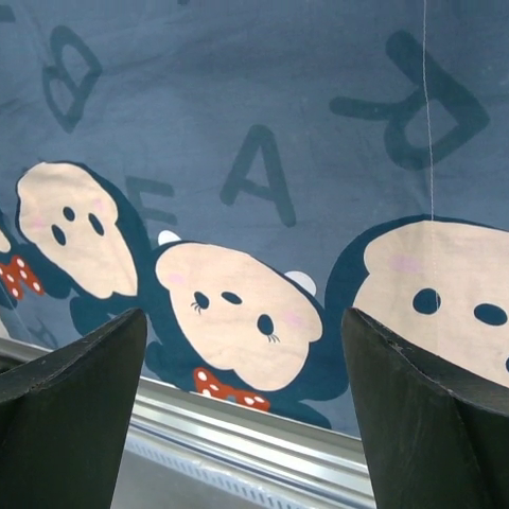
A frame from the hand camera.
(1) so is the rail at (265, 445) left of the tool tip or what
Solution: No.
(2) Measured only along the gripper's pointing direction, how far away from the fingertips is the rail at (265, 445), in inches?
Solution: 1.5
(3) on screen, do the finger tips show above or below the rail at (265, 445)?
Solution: Above.
